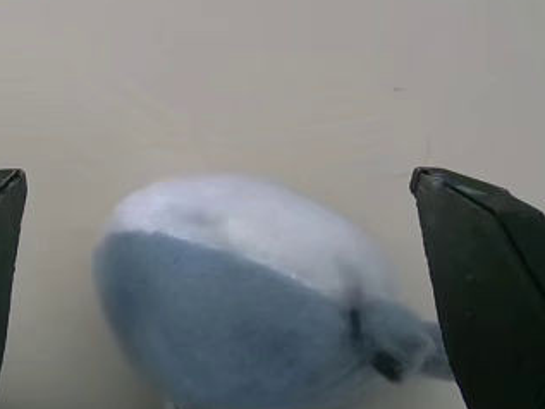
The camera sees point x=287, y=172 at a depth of 23.0 cm.
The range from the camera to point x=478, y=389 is 10.6 cm.
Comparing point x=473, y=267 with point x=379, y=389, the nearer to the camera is point x=473, y=267.
